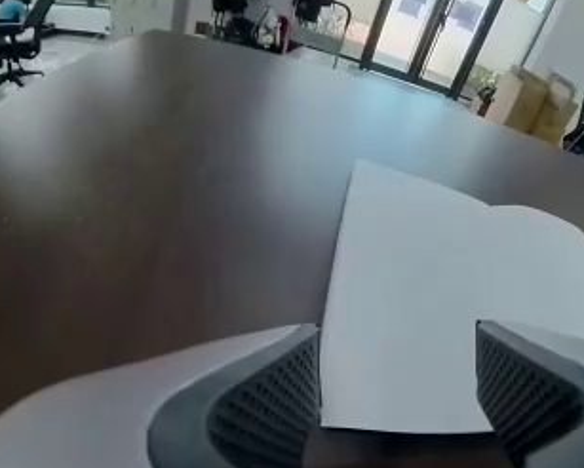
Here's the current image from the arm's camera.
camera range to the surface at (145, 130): 0.3 m
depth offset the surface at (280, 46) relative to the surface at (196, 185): 3.1 m
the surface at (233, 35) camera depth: 3.3 m
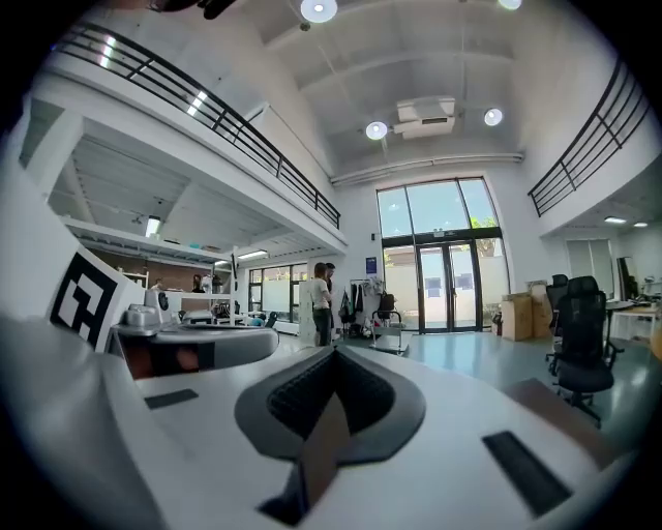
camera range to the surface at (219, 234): 3.4 m
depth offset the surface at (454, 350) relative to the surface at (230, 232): -0.9 m
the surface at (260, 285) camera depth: 6.4 m
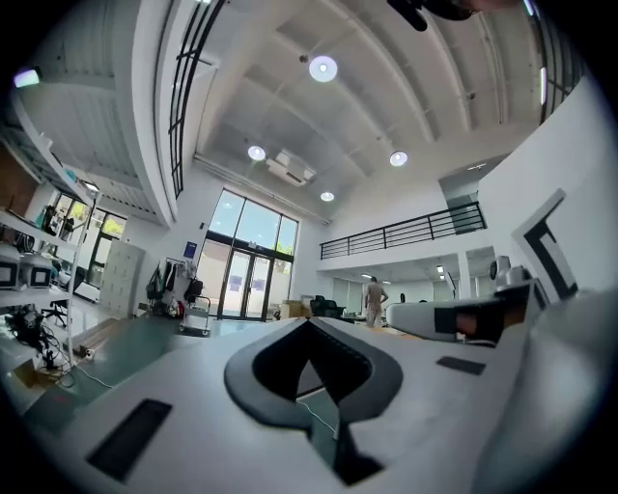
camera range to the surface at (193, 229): 3.8 m
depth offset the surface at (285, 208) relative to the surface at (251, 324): 2.1 m
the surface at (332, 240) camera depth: 6.8 m
